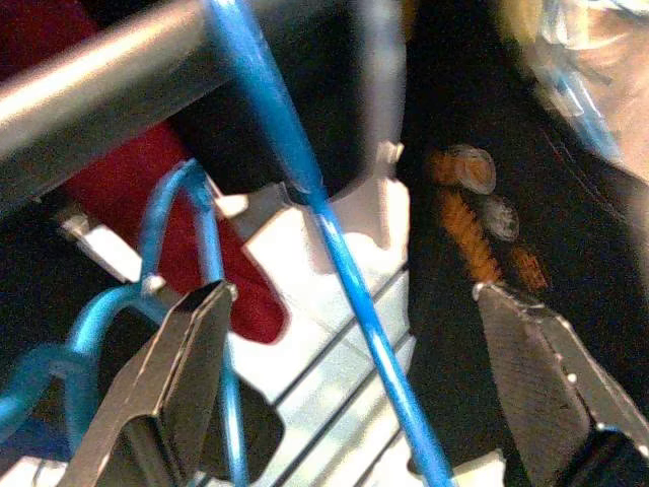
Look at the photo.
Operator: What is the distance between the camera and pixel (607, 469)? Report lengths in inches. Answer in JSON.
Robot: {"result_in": 2.6}
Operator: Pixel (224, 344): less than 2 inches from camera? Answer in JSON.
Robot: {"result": false}
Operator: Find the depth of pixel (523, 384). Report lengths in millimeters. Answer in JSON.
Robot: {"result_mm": 86}
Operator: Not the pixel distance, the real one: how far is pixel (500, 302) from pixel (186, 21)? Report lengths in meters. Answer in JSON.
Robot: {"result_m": 0.102}
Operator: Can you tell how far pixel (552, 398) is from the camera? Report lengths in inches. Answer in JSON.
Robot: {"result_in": 3.0}
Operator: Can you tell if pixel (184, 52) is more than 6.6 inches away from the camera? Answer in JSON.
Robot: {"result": false}
